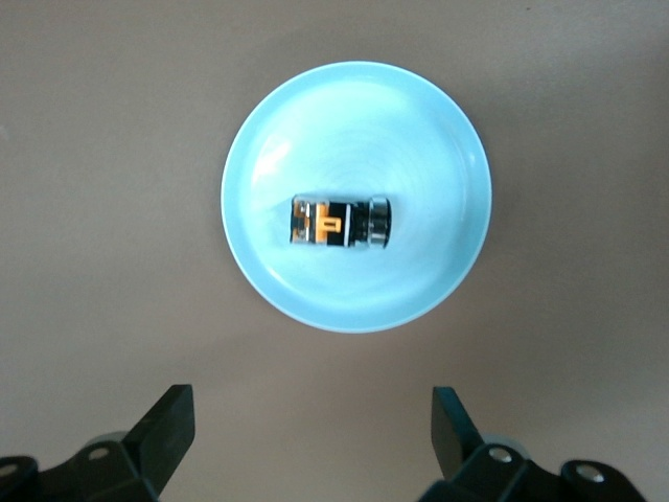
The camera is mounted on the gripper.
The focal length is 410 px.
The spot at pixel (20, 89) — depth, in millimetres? 276
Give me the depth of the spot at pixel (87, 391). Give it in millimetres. 332
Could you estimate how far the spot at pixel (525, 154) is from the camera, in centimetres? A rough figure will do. 29
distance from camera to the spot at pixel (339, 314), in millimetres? 308
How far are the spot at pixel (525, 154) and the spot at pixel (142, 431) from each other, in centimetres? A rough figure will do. 29
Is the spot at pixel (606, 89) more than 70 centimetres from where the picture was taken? no
